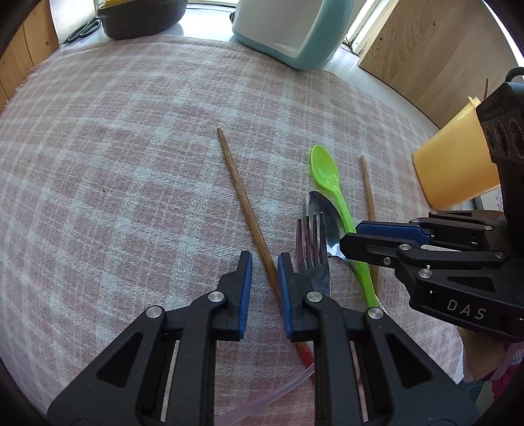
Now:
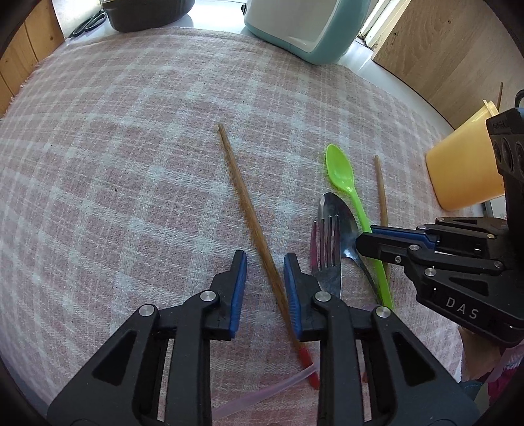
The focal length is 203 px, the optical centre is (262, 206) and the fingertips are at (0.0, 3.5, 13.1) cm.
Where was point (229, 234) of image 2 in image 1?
[214, 233]
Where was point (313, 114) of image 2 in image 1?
[297, 117]
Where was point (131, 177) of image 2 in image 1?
[119, 178]
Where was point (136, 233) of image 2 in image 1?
[122, 232]
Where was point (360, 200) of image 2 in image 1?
[345, 199]
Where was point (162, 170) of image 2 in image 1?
[149, 172]
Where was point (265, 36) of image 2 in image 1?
[252, 44]
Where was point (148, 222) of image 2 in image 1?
[134, 222]
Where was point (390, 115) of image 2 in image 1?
[375, 118]
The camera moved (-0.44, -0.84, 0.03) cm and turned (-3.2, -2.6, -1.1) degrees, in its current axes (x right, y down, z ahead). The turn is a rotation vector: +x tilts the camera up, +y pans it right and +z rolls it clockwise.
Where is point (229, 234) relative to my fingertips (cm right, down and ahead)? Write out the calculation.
Match in image 1: (214, 233)
Lens distortion: small
Corrected for the turn = (214, 233) rotated by (3.2, 2.6, 1.1) degrees = (223, 221)
Parallax in y = 221 - 234 = -13 px
Pixels from centre = 221 - 206 = 15 px
Depth = (focal length * move down - pixels from centre * move ahead) / parallax = (203 * (-0.84) - 15 * 0.03) / (-13) = (-170.52 - 0.45) / (-13) = -170.97 / (-13) = 13.2 cm
Right of the camera = (x - centre x) * depth / focal length = (229 - 262) * 13.2 / 203 = -2.1 cm
Down from the camera = (y - centre y) * depth / focal length = (234 - 206) * 13.2 / 203 = 1.8 cm
Offset = (right, down, depth) - fingertips = (-2.1, 1.8, 13.2) - (0.0, 3.5, 13.1) = (-2.1, -1.7, 0.1) cm
Is that point where the fingertips would close? maybe
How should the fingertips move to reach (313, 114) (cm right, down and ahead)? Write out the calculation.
Match in image 1: (297, 117)
Lens distortion: too large to triangulate
Estimated depth ~ 17.7 cm
Right of the camera ~ 4.9 cm
Down from the camera ~ -9.0 cm
Offset = (right, down, depth) - fingertips = (4.9, -9.0, 17.7) - (0.0, 3.5, 13.1) = (4.9, -12.5, 4.6) cm
Is that point where the fingertips would close? no
